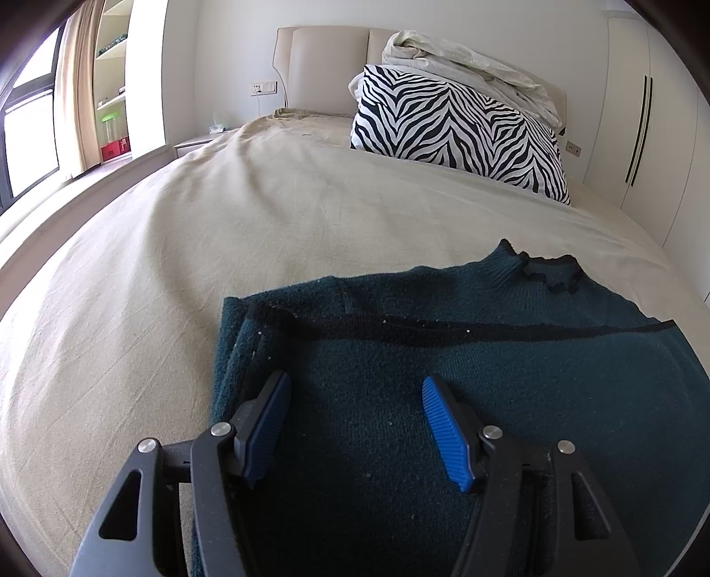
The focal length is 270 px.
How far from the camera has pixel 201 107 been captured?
1.276 metres

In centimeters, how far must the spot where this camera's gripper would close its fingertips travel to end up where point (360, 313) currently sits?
3.3

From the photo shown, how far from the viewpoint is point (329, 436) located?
0.094 meters

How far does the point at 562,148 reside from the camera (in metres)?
1.265

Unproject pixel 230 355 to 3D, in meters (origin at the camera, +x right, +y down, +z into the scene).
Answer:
(-0.056, 0.021, 0.111)

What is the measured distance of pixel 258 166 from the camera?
0.364 metres

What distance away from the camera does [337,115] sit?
3.980 ft

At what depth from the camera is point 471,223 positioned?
0.276m

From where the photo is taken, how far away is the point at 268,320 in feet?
0.401

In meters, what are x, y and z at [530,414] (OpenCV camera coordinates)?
(0.082, 0.050, 0.101)

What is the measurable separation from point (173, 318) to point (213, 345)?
1.43 inches

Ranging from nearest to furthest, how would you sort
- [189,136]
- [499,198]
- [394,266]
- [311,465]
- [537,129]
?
[311,465], [394,266], [499,198], [537,129], [189,136]

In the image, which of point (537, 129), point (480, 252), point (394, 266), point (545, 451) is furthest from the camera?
point (537, 129)

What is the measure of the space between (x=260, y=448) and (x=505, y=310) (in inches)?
6.47

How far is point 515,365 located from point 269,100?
1906 millimetres

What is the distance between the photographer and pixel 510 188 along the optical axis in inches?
18.62

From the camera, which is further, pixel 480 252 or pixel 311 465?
pixel 480 252

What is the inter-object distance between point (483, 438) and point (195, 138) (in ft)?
6.335

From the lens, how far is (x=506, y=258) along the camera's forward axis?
0.197 metres

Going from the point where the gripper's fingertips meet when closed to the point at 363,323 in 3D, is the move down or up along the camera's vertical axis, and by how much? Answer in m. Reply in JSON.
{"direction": "up", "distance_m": 0.027}

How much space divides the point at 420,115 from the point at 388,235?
0.466 metres

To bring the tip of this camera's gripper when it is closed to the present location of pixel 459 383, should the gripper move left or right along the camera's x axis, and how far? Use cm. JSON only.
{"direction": "right", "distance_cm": 4.7}

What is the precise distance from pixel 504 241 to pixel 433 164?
14.94 inches

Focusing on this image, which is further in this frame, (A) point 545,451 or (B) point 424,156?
(B) point 424,156

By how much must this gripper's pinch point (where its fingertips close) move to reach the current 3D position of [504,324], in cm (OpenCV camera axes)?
(9.0, -2.5, 1.7)

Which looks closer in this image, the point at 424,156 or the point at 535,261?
the point at 535,261

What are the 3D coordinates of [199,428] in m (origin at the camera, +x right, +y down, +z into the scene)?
(-0.066, 0.051, 0.093)
